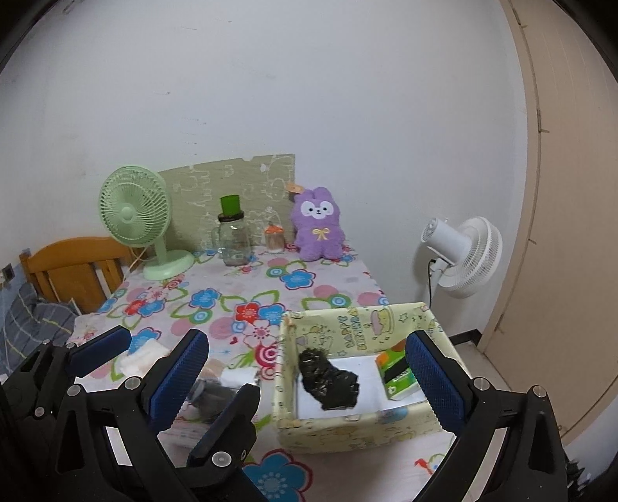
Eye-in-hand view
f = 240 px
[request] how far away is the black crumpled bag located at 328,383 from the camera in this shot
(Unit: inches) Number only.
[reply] 10.1
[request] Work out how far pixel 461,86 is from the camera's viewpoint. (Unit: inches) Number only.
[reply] 24.2
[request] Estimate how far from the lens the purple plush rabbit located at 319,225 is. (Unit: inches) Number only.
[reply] 25.5
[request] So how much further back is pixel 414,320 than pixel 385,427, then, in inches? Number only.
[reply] 5.3
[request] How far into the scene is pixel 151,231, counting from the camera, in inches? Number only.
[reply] 20.0
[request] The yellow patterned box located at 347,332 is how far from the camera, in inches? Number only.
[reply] 11.9
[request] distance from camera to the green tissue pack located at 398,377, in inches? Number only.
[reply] 10.1
